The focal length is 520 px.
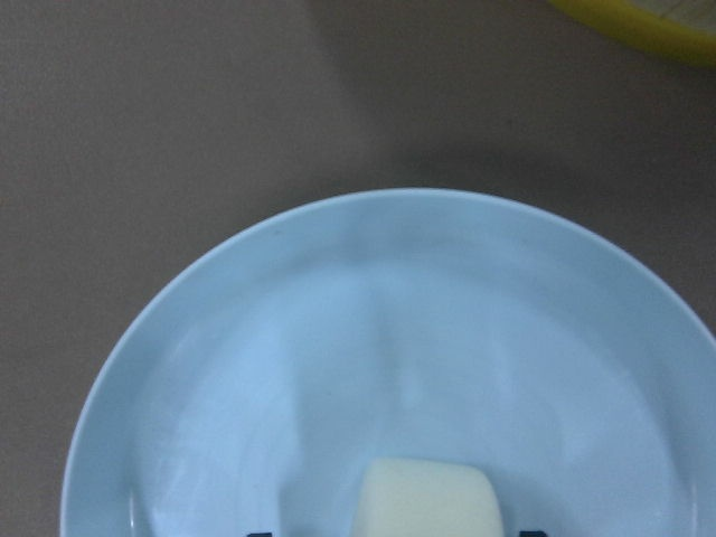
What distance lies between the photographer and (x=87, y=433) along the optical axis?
13.6cm

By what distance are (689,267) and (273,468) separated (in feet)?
0.444

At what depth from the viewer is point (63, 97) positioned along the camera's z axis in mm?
154

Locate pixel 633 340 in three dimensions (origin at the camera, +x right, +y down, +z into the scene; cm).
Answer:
(7.5, 1.9, 14.1)

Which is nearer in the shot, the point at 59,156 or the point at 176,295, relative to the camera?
the point at 176,295

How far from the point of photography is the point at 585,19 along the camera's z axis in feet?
0.480

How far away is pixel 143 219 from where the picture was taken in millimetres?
155

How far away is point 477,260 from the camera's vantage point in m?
0.145

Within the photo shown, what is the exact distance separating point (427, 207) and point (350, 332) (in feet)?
0.143

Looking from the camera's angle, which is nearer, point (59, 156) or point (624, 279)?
point (624, 279)

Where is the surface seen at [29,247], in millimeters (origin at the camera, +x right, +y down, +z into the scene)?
(-99, -7, 157)

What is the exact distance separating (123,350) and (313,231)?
5.8 cm

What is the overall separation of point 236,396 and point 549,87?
12.8 cm

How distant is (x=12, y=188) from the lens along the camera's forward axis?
0.512 feet

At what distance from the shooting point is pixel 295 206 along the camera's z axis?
154 mm

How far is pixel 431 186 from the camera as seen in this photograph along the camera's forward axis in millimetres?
152

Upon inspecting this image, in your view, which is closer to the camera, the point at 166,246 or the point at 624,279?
the point at 624,279

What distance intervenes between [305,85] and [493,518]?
0.130 meters

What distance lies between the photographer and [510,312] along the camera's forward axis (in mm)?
148

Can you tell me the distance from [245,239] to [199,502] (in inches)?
3.21

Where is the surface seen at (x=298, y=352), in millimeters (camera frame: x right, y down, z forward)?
(-17, 24, 151)
